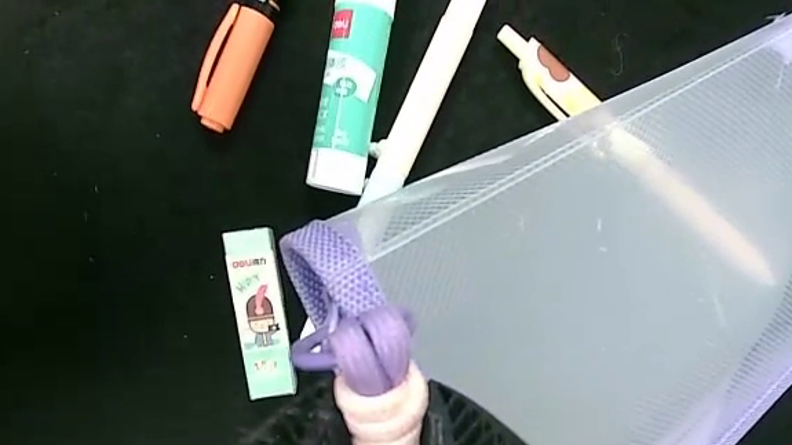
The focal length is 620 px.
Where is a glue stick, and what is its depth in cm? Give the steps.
Location: (362, 15)
Opposite edges: (322, 86), (378, 95)
Span in the image = sqrt((378 - 322)^2 + (95 - 86)^2) = 57 px
Physical span: about 1.9 cm
Depth = focal length * physical span / span in the image = 620 * 1.9 / 57 = 20.7 cm
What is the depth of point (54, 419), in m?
0.230
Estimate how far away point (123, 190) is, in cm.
22.3
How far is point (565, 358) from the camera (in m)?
0.222
